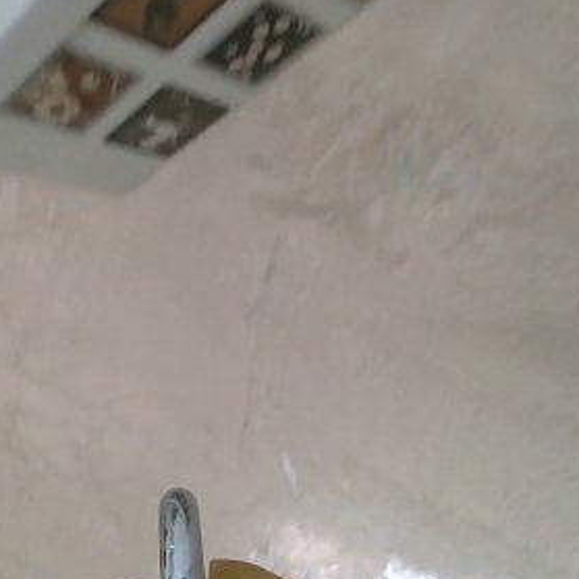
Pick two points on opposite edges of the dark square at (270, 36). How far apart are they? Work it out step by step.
True size ≈ 2.4 cm
Opposite edges: (229, 74), (295, 14)
Size in the image = √((295 − 229)² + (74 − 14)²) = 89 px
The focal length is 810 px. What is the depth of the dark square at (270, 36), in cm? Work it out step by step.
Distance from the camera = focal length × true size ÷ size in the image = 810 × 2.4 ÷ 89 = 21.8 cm
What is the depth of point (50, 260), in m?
0.297
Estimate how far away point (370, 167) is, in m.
0.209
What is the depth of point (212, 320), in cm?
24.3
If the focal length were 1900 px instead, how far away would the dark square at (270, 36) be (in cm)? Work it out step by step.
Distance from the camera = focal length × true size ÷ size in the image = 1900 × 2.4 ÷ 89 = 51.2 cm
